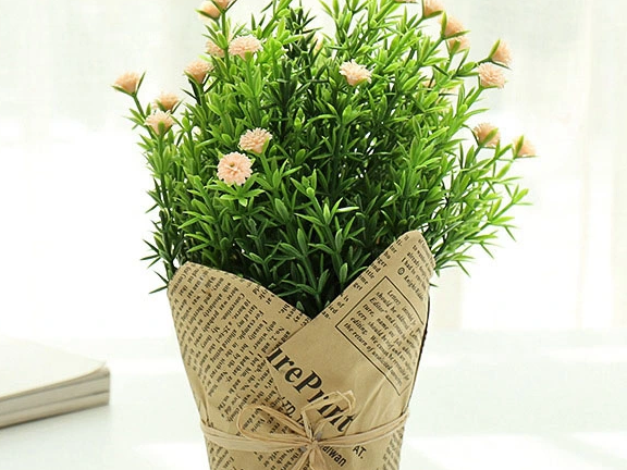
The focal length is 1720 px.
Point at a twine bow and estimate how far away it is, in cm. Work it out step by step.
Location: (300, 443)
Endpoints: (207, 438), (403, 423)
Apparent span = √((403 − 207)² + (438 − 423)²) = 197 px
True span ≈ 6.9 cm
Distance = focal length × true span ÷ apparent span = 1720 × 6.9 ÷ 197 = 60.2 cm
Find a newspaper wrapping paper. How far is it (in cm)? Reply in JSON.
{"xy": [300, 376], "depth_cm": 59.2}
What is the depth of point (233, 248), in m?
0.610
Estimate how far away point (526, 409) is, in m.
0.773
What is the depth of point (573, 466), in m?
0.702
